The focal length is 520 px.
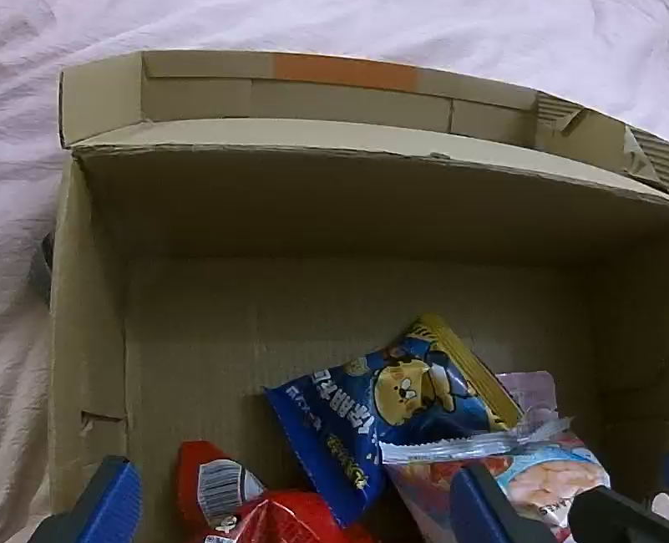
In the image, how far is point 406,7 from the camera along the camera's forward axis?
618mm

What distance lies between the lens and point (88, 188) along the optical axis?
158 mm

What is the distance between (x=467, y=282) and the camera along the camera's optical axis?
0.273 metres

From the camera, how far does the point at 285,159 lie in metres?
0.163

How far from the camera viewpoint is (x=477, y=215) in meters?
0.215

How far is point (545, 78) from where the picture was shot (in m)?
0.547

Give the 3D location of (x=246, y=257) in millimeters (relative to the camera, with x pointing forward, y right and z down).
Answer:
(250, -43, -7)

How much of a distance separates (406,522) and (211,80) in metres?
0.275

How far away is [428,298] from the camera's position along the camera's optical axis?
26.5 cm

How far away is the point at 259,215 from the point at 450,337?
11.0 cm

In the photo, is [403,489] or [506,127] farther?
[506,127]

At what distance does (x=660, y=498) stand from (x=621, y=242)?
138 millimetres

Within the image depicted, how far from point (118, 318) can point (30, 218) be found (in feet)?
0.420

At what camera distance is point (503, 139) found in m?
0.358

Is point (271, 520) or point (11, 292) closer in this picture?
point (271, 520)

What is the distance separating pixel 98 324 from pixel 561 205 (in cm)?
19.1

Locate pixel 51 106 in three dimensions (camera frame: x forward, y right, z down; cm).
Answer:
(32.7, -20.5, -12.9)

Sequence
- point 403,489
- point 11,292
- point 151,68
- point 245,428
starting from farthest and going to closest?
point 151,68 > point 11,292 > point 245,428 > point 403,489

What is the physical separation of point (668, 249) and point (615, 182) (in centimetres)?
6.3

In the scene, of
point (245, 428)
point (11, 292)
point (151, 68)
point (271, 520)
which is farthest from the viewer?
point (151, 68)

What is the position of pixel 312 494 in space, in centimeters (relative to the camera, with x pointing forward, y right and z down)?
(18.8, -0.8, 8.7)

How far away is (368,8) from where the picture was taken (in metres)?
0.596

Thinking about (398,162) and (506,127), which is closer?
(398,162)
